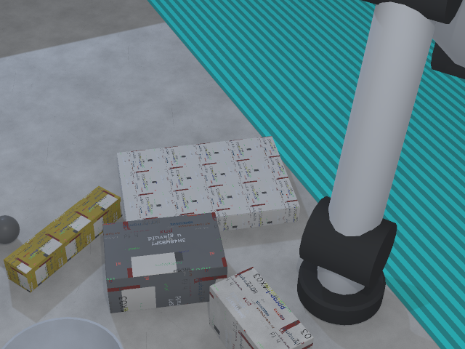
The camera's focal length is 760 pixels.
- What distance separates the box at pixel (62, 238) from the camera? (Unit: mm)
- 1012 millimetres.
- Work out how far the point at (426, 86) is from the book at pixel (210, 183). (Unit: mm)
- 1593 millimetres.
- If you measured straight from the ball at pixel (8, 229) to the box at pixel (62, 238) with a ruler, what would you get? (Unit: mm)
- 82 millimetres.
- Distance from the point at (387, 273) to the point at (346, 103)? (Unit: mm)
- 730 millimetres.
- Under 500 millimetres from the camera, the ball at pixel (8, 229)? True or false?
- False.
